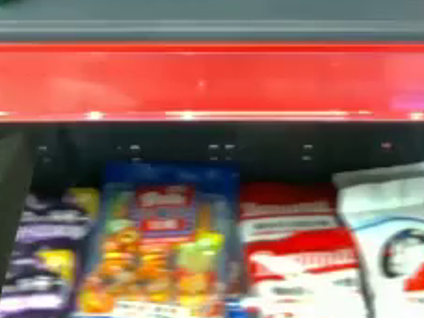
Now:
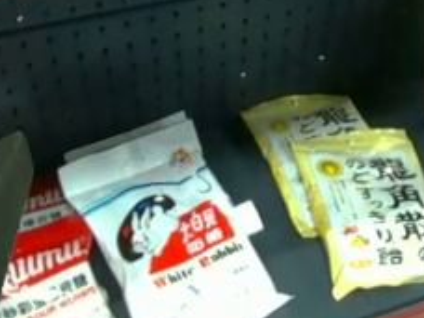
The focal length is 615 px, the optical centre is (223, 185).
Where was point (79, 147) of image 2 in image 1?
[348, 171]
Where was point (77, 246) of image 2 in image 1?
[349, 254]
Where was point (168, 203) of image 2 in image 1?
[423, 238]
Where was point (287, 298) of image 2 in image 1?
out of view
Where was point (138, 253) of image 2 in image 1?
[394, 273]
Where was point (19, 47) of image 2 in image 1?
hidden
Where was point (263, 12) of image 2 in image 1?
out of view
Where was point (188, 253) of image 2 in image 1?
out of view
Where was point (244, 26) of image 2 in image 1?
out of view
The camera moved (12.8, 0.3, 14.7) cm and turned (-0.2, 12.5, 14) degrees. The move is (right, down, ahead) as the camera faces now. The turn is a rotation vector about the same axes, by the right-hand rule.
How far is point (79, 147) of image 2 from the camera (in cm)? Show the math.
Same point in image 1: (348, 171)
Lens distortion: small
Corrected for the turn = (348, 171) rotated by (0.2, -12.5, -14) degrees = (206, 156)
Parallax in x = 206 - 79 = 127 px
Pixels from centre = 206 - 223 = -17 px
Depth = (focal length × move right - pixels from centre × move ahead) / parallax = (615 × 12.8 - (-17) × 14.7) / 127 = (7872 - (-249.9)) / 127 = 8121.9 / 127 = 64.0 cm
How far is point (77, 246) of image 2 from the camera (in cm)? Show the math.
Same point in image 1: (349, 254)
Lens distortion: small
Corrected for the turn = (349, 254) rotated by (0.2, -12.5, -14) degrees = (227, 235)
Parallax in x = 227 - 77 = 150 px
Pixels from centre = 227 - 223 = 4 px
Depth = (focal length × move right - pixels from centre × move ahead) / parallax = (615 × 12.8 - 4 × 14.7) / 150 = (7872 - 58.8) / 150 = 7813.2 / 150 = 52.1 cm
